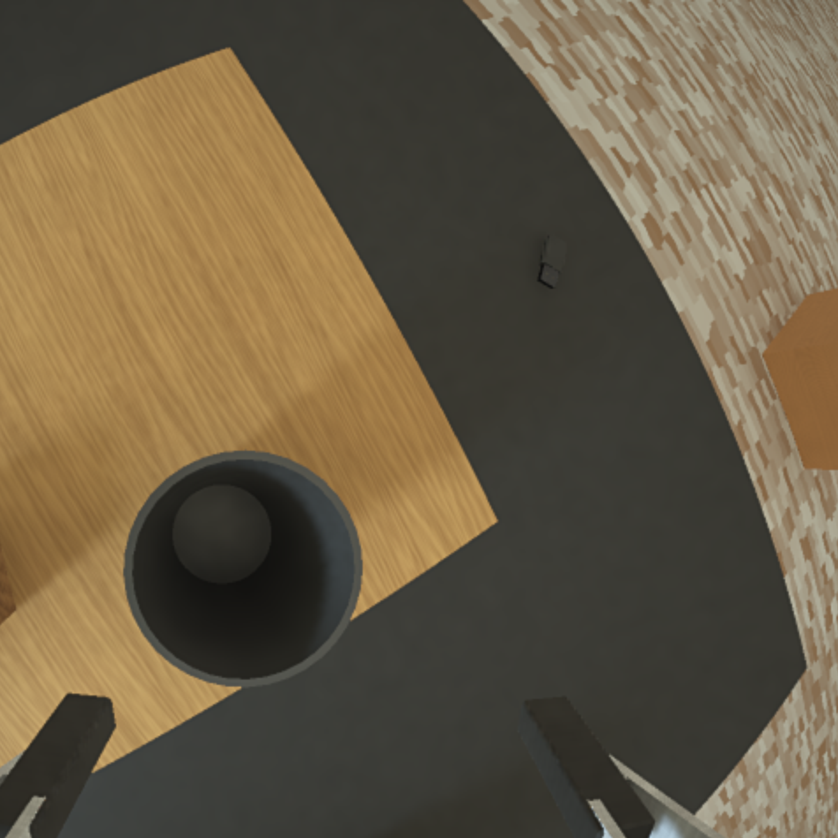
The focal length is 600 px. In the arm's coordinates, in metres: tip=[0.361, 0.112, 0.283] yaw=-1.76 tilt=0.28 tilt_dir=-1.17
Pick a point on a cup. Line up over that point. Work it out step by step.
Cup: pixel (243, 569)
Going straight down, the gripper lands at: (224, 552)
Offset right in the image ≈ 0.010 m
Offset up in the image ≈ -0.009 m
Image right, in the arm's axes = (cos(yaw), sin(yaw)) = (cos(-1.76), sin(-1.76)) = (-0.188, -0.982)
Image up, in the arm's axes = (-sin(yaw), cos(yaw)) = (0.982, -0.188)
Move = offset right * image right + offset up * image up = 0.010 * (-0.188, -0.982) + (-0.009) * (0.982, -0.188) = (-0.011, -0.008) m
New position = tip + move = (0.361, 0.112) + (-0.011, -0.008) = (0.350, 0.104) m
Distance to move = sqrt((-0.011)^2 + (-0.008)^2) = 0.014 m
Lined up before moving (within 0.02 m)? 0.014 < 0.02, so yes
